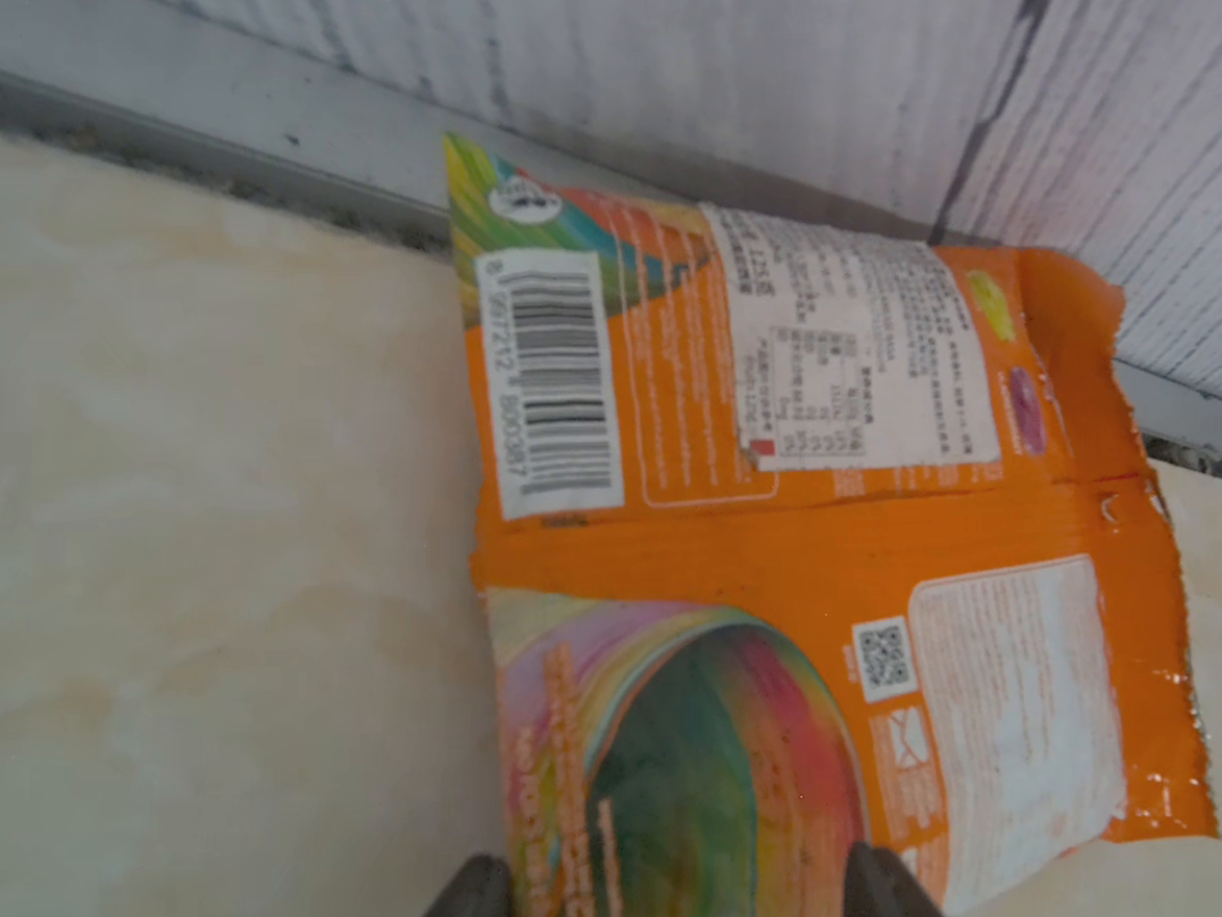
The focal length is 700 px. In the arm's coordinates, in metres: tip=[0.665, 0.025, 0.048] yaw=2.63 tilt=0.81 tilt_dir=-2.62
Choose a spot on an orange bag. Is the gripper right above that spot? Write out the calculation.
Orange bag: pixel (781, 537)
Where the gripper would land: (688, 866)
Error right in the image ~ 0.014 m
Error up in the image ~ 0.042 m
Image right, in the arm's axes = (cos(yaw), sin(yaw)) = (cos(2.63), sin(2.63)) = (-0.872, 0.490)
Image up, in the arm's axes = (-sin(yaw), cos(yaw)) = (-0.490, -0.872)
Move = error right * image right + error up * image up = 0.014 * (-0.872, 0.490) + 0.042 * (-0.490, -0.872) = (-0.033, -0.030) m
Goal = tip + move = (0.665, 0.025) + (-0.033, -0.030) = (0.632, -0.005) m
Length of the move = sqrt((-0.033)**2 + (-0.030)**2) = 0.045 m
Lined up (within 0.02 m)? 0.045 >= 0.02, so no
